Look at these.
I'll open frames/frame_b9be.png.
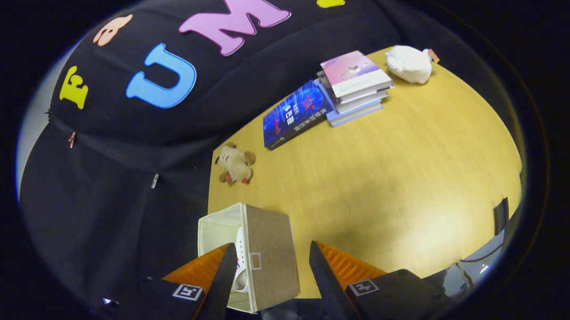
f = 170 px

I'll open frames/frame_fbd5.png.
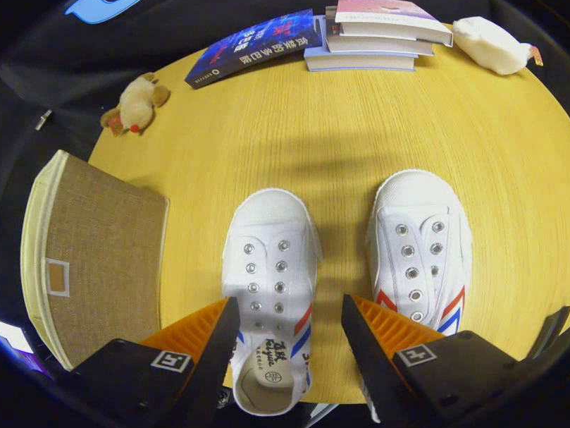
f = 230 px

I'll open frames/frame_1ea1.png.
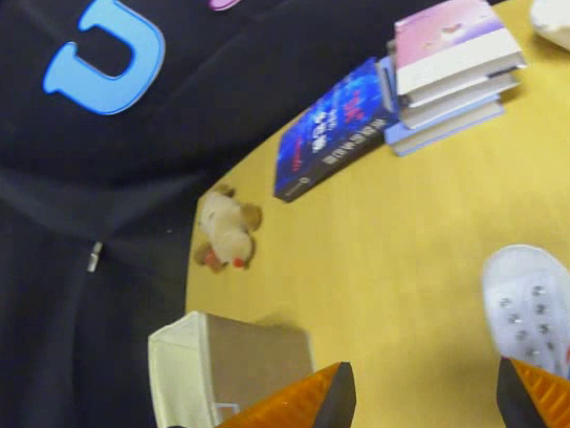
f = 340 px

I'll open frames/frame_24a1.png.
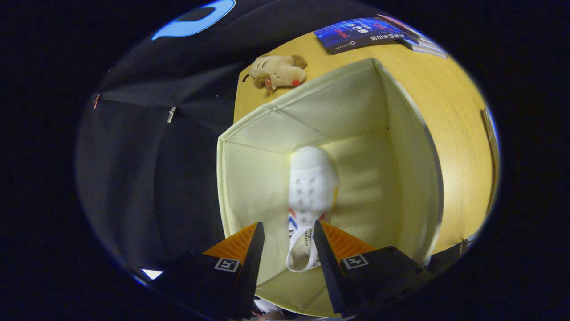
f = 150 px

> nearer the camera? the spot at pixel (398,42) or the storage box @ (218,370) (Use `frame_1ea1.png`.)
storage box @ (218,370)
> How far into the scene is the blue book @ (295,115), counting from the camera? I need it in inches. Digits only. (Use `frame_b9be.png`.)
20.9
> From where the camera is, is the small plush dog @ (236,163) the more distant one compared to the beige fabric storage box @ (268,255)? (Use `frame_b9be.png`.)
yes
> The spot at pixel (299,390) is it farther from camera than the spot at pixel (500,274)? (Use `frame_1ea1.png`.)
no
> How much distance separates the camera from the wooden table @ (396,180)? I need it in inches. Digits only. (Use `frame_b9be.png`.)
12.3
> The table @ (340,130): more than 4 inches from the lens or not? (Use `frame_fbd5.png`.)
yes
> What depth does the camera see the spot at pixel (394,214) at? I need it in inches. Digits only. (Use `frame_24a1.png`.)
6.7
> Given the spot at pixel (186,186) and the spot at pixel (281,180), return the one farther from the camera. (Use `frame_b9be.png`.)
spot at pixel (186,186)
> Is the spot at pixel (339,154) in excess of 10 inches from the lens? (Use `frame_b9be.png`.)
yes
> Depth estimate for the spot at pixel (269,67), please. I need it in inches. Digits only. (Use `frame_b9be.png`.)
25.2
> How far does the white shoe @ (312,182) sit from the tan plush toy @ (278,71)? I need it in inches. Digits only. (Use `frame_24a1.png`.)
11.9
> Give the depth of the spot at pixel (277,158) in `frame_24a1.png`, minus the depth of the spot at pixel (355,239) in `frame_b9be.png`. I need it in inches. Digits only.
-2.5
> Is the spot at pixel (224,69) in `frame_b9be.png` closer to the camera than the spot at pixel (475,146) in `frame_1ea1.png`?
no
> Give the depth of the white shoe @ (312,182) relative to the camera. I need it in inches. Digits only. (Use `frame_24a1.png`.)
9.1
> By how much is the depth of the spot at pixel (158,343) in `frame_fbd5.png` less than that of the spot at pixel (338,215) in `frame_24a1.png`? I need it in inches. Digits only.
5.9
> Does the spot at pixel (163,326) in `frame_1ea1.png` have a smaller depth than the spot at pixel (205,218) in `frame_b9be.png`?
no
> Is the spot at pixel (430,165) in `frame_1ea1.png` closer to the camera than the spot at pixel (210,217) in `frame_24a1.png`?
yes
